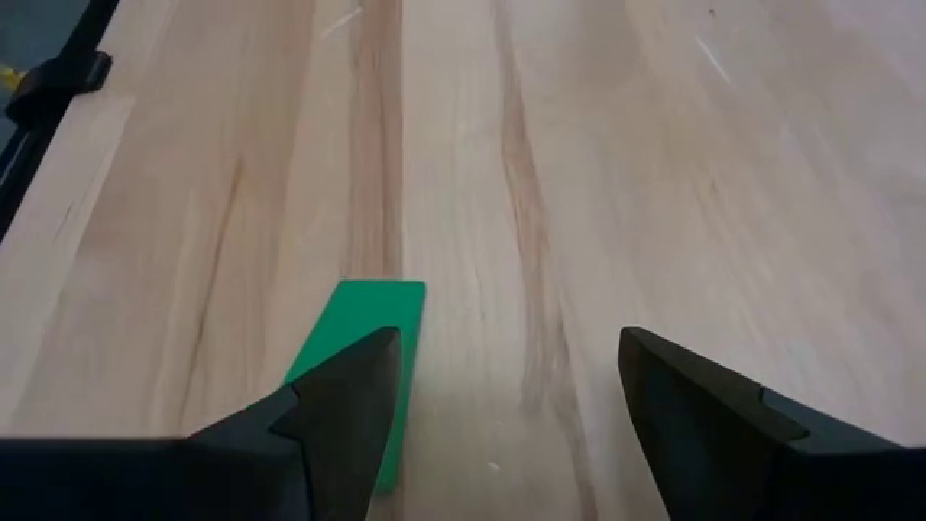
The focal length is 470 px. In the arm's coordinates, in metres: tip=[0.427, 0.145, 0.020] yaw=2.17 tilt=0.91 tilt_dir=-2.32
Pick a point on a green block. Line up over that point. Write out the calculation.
Green block: at (371, 304)
Where the gripper would land: (527, 369)
Offset right in the picture ≈ -0.045 m
Offset up in the picture ≈ 0.022 m
Picture right, in the arm's axes = (cos(yaw), sin(yaw)) = (cos(2.17), sin(2.17)) = (-0.564, 0.826)
Picture up, in the arm's axes = (-sin(yaw), cos(yaw)) = (-0.826, -0.564)
Move = offset right * picture right + offset up * picture up = -0.045 * (-0.564, 0.826) + 0.022 * (-0.826, -0.564) = (0.007, -0.050) m
New position = tip + move = (0.427, 0.145) + (0.007, -0.050) = (0.434, 0.095) m
Distance to move = sqrt(0.007^2 + (-0.050)^2) = 0.050 m
Lined up to begin with (within 0.02 m)? 0.050 >= 0.02, so no
